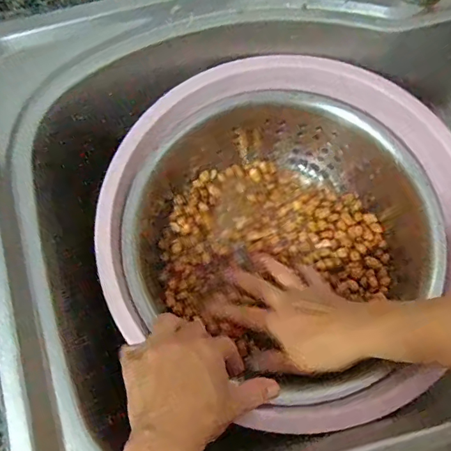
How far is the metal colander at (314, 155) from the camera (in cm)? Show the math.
Opposite edges: (119, 251), (446, 251)
Real span ≈ 33.0 cm
Apparent span = 446 − 119 = 327 px
Focal length ≈ 460 px
Distance = focal length × real span ÷ apparent span = 460 × 33.0 ÷ 327 = 46.4 cm
